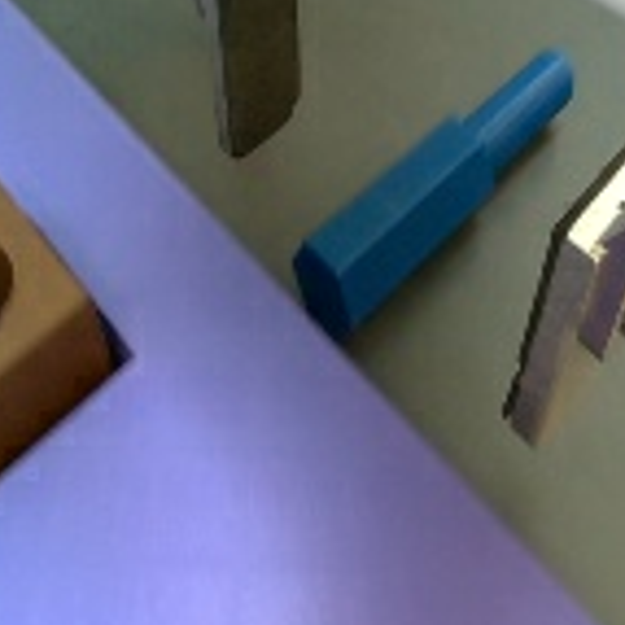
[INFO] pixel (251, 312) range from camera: 112 millimeters.
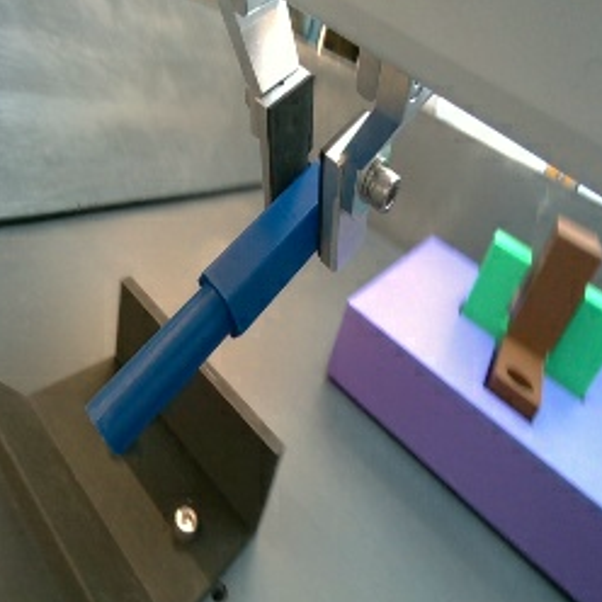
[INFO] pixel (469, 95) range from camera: 62 millimeters.
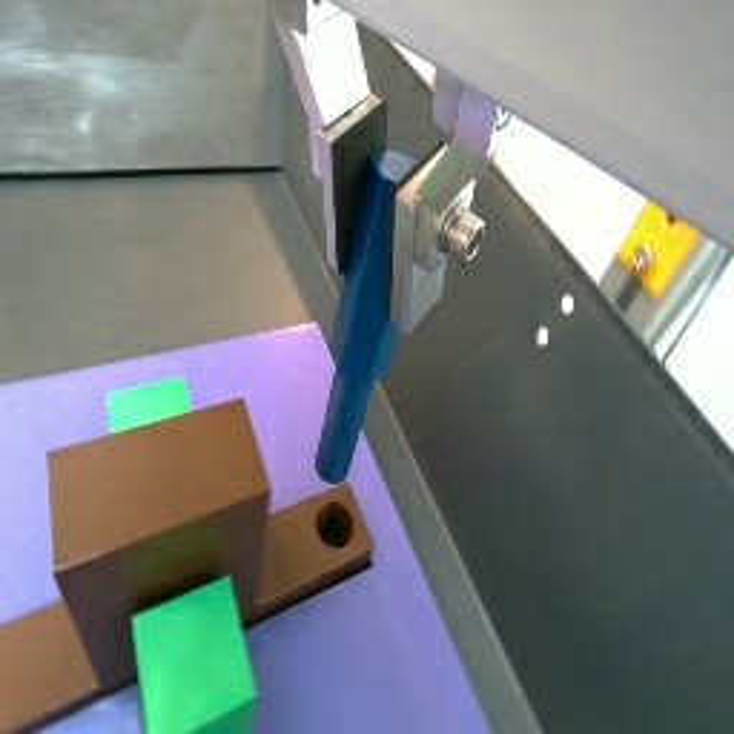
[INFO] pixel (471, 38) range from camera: 74 millimeters.
